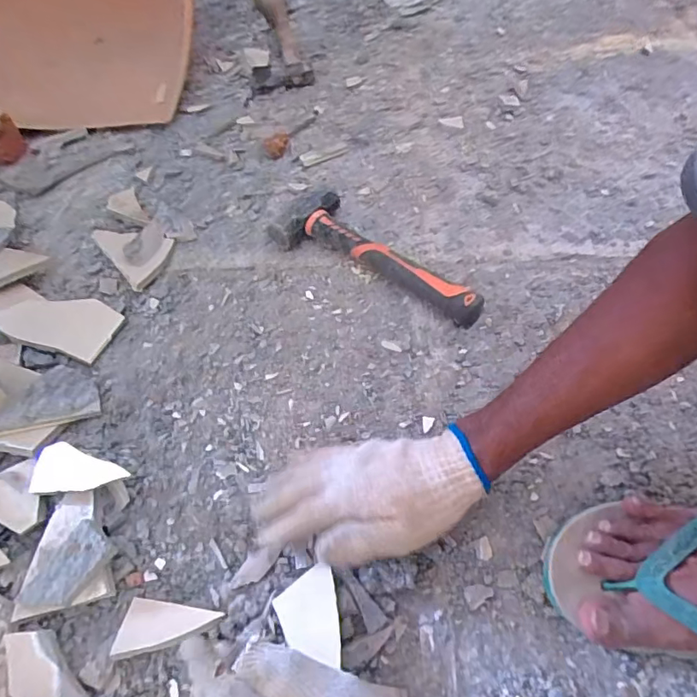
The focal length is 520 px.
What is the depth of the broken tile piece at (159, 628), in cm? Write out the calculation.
Opposite edges: (113, 643), (224, 614)
Physical size ≈ 9.1 cm
Apparent size = √((224 − 113)² + (643 − 614)²) = 115 px
Depth = focal length × physical size ÷ apparent size = 520 × 9.1 ÷ 115 = 41.1 cm
